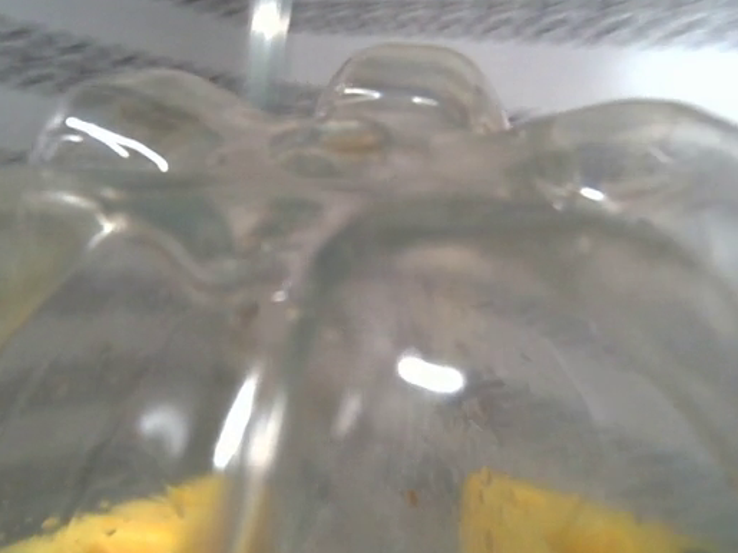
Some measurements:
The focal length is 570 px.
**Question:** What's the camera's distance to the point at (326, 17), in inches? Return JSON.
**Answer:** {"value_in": 27.1}

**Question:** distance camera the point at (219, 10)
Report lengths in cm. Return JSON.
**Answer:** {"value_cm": 72.0}

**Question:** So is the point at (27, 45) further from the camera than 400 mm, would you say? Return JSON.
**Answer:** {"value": true}

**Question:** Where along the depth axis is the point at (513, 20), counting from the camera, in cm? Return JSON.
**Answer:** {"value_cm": 54.4}

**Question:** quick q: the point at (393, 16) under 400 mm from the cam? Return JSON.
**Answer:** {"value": false}

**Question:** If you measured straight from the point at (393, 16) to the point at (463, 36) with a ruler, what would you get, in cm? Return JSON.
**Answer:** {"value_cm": 9.8}

